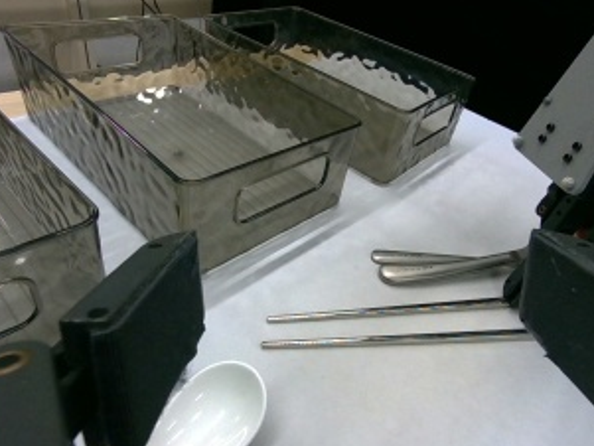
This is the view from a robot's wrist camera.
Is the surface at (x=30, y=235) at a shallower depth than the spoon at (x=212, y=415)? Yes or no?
no

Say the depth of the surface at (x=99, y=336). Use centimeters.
6.3 centimeters

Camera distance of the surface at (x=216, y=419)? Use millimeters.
212 millimeters

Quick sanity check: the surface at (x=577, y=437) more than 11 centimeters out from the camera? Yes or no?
yes

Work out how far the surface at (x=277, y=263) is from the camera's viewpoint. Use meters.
0.300 meters

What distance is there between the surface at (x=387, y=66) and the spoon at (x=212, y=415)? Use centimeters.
43.2 centimeters

